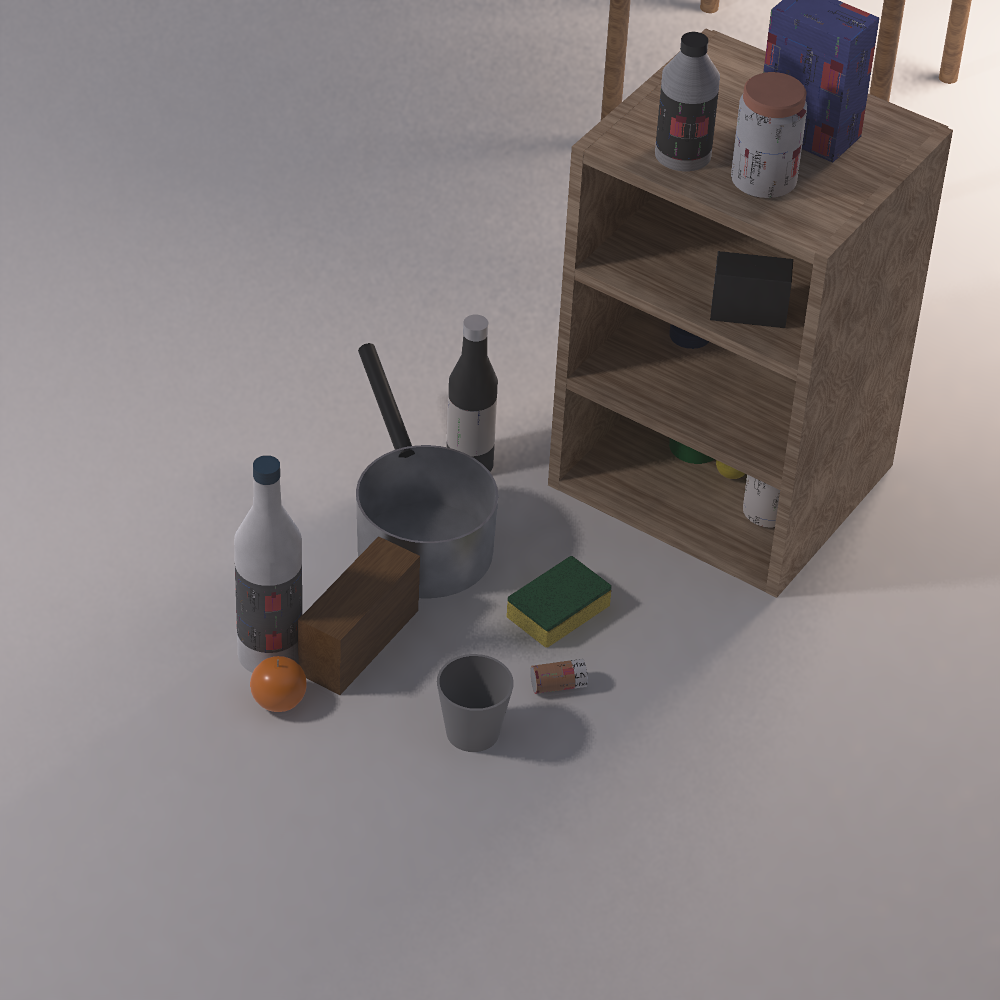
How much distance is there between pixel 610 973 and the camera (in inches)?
123.39

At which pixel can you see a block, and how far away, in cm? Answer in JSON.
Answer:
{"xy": [358, 615], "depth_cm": 337.3}

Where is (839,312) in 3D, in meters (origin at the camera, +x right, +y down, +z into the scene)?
(0.379, -0.210, 3.299)

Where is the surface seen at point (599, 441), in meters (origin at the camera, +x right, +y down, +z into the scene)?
(0.125, -0.074, 3.716)

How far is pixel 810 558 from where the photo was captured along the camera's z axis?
3599 millimetres

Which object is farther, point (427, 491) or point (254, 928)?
point (427, 491)

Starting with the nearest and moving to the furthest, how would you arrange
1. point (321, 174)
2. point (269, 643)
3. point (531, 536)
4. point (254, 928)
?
point (254, 928) → point (269, 643) → point (531, 536) → point (321, 174)

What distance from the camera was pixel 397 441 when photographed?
3584mm

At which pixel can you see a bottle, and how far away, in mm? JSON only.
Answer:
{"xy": [267, 573], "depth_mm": 3307}

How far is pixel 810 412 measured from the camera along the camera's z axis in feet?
11.027

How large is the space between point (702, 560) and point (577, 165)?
0.545 meters

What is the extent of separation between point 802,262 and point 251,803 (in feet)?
2.943

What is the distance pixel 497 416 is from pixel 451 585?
0.327 metres

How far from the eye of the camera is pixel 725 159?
10.861 ft

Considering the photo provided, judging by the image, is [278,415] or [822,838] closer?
[822,838]

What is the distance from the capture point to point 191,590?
3520 millimetres

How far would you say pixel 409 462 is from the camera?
359.2cm

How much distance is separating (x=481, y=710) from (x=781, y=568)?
45.1 centimetres

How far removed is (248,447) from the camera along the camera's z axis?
3.705 m
